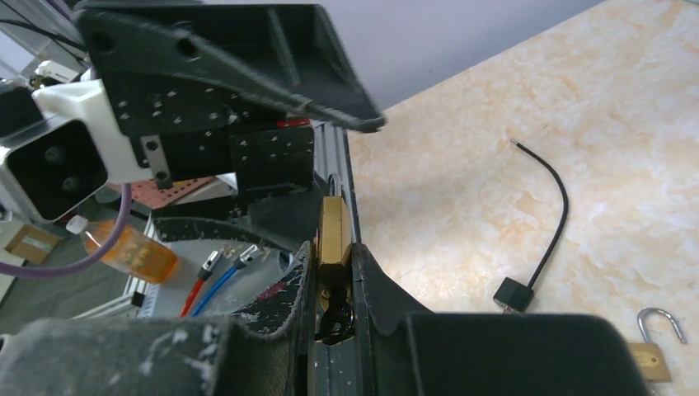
The picture puts the padlock at (333, 227) at a depth of 12.4 centimetres.
In camera coordinates, the spot at (429, 161) has a depth of 59.2 centimetres.
In this image, the depth of the spot at (669, 156) is roughly 41.4 centimetres.
From the viewpoint of this photo, the spot at (405, 308) is 8.2 centimetres away.
In this photo, of the spot at (479, 304) and the spot at (393, 294), the more distant one is the spot at (479, 304).
Along the camera's viewing axis, the spot at (507, 275) is 43.0 centimetres out.
The depth of the spot at (574, 157) is 47.1 centimetres.
